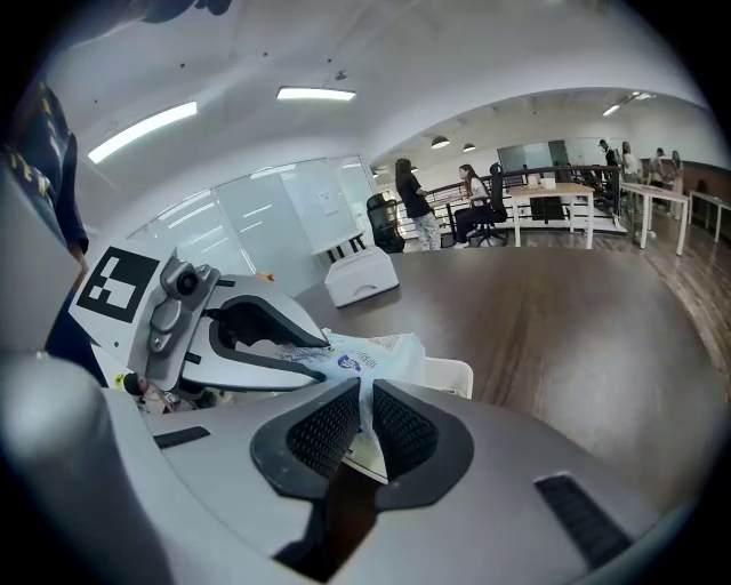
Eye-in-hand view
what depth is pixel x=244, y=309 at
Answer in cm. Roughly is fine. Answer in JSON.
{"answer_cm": 14}
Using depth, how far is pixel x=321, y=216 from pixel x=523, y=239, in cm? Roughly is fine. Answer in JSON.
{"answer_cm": 335}
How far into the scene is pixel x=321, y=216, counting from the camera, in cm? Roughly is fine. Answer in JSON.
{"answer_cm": 297}
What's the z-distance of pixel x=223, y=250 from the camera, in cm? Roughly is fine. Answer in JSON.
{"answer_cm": 206}
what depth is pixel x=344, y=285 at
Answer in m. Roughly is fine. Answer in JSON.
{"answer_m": 0.47}
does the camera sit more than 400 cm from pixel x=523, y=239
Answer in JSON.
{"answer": false}
